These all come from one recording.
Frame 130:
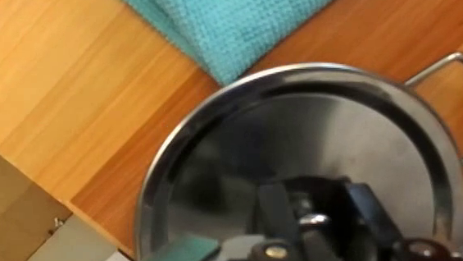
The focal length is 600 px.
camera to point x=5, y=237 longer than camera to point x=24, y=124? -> Yes.
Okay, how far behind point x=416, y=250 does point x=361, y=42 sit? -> Approximately 3.1 inches.
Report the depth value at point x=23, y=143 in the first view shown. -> Approximately 7.9 inches.
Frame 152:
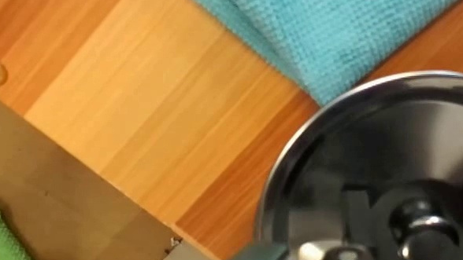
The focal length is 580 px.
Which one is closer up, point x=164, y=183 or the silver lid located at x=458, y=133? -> The silver lid located at x=458, y=133.
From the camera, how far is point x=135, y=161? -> Approximately 8.0 inches.
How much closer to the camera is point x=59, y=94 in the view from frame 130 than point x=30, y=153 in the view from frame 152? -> 4.4 inches.
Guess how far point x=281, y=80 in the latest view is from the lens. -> Approximately 7.6 inches.
